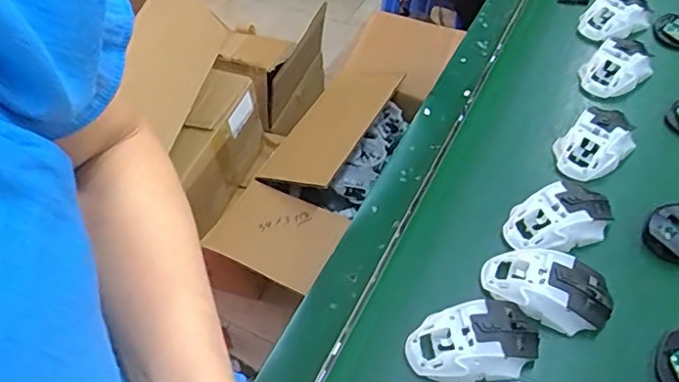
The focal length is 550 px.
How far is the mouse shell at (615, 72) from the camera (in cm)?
68.2
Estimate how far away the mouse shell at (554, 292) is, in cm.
51.8
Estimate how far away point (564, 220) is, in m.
0.537
